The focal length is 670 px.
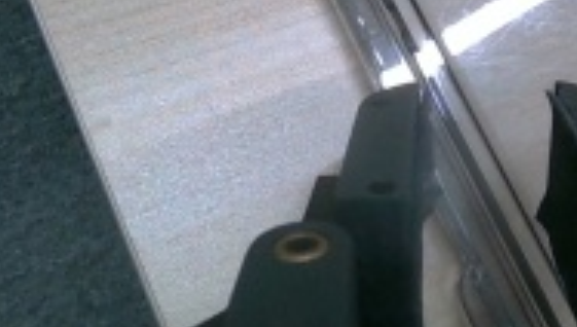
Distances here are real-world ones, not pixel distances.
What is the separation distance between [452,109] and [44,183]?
69.2 centimetres

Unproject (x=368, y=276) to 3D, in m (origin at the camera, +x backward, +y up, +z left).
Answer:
(-0.075, -0.012, -0.009)

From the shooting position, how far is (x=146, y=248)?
10.3 centimetres

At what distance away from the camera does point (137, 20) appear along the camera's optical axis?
112mm

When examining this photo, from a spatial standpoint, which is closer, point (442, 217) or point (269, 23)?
point (442, 217)

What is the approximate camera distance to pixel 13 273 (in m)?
0.71

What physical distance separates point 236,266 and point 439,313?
32 mm

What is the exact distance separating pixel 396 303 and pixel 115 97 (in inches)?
2.23

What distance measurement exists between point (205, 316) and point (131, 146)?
0.03 metres

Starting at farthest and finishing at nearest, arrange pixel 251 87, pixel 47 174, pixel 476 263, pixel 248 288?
pixel 47 174 → pixel 251 87 → pixel 476 263 → pixel 248 288

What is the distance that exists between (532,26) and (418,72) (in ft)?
0.09

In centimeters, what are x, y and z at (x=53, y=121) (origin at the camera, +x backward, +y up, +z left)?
(-75.8, 4.6, 23.8)

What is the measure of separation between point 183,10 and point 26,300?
0.65 metres

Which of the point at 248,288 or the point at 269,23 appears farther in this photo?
the point at 269,23

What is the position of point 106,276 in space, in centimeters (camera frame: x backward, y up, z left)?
(-72.2, -10.8, 17.3)

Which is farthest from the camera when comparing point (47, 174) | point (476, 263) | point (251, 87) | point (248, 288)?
point (47, 174)

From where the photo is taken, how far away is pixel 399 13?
0.10 m

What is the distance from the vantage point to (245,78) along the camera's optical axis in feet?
0.36

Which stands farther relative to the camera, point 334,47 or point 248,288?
point 334,47

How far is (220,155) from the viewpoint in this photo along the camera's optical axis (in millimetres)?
108

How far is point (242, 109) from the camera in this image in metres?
0.11

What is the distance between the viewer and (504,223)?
9.3cm

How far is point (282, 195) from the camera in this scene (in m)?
0.11
